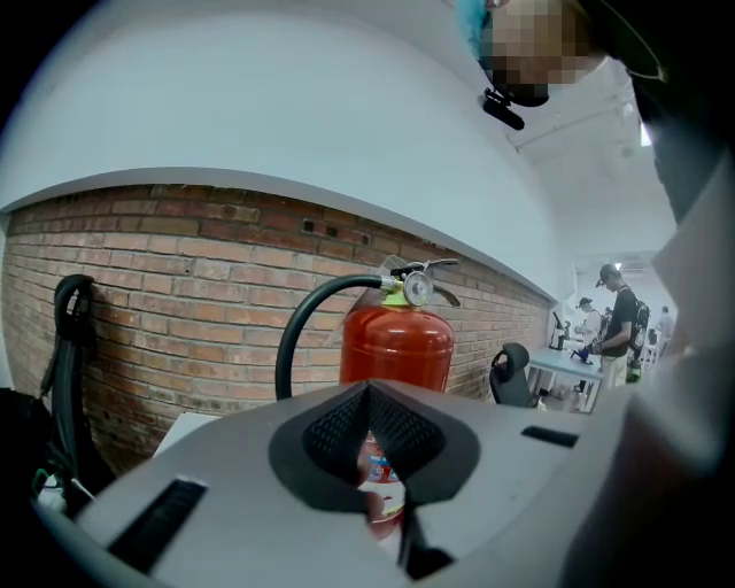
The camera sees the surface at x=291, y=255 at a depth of 19.2 inches.
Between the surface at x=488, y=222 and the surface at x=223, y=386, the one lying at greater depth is the surface at x=488, y=222.
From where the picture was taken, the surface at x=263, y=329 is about 18.1 inches away.
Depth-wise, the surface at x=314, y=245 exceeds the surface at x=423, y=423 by 17.8 inches.
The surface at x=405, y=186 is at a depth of 18.8 inches.
